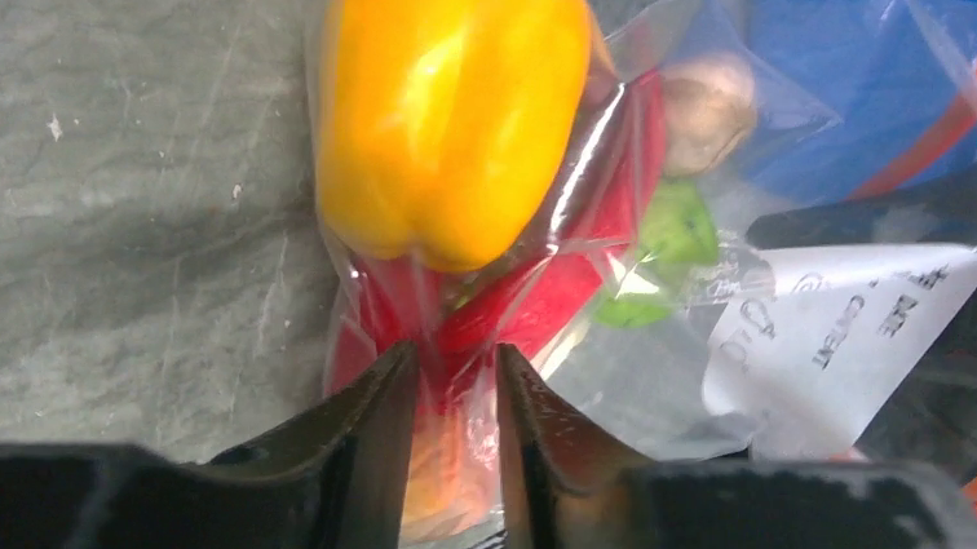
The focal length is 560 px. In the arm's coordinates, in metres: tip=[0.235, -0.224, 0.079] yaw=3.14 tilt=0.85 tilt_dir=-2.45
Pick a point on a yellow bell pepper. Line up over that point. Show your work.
Yellow bell pepper: at (454, 48)
Spot straight below the gripper: (455, 350)
Error right in the picture ~ 0.003 m
Error up in the picture ~ 0.075 m
Picture right, in the arm's axes = (cos(yaw), sin(yaw)) = (cos(3.14), sin(3.14)) = (-1.000, 0.002)
Picture up, in the arm's axes = (-sin(yaw), cos(yaw)) = (-0.002, -1.000)
Move = error right * picture right + error up * picture up = 0.003 * (-1.000, 0.002) + 0.075 * (-0.002, -1.000) = (-0.003, -0.075) m
New position = tip + move = (0.235, -0.224) + (-0.003, -0.075) = (0.232, -0.299) m
Length of the move = sqrt((-0.003)**2 + (-0.075)**2) = 0.075 m
Lined up before the move (within 0.02 m)? 0.075 >= 0.02, so no
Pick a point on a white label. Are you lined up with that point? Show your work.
White label: at (819, 346)
Spot straight below the gripper: (455, 350)
Error right in the picture ~ 0.083 m
Error up in the picture ~ -0.003 m
Picture right, in the arm's axes = (cos(yaw), sin(yaw)) = (cos(3.14), sin(3.14)) = (-1.000, 0.002)
Picture up, in the arm's axes = (-sin(yaw), cos(yaw)) = (-0.002, -1.000)
Move = error right * picture right + error up * picture up = 0.083 * (-1.000, 0.002) + (-0.003) * (-0.002, -1.000) = (-0.083, 0.003) m
New position = tip + move = (0.235, -0.224) + (-0.083, 0.003) = (0.152, -0.221) m
Length of the move = sqrt((-0.083)**2 + 0.003**2) = 0.083 m
Lined up (within 0.02 m)? 0.083 >= 0.02, so no
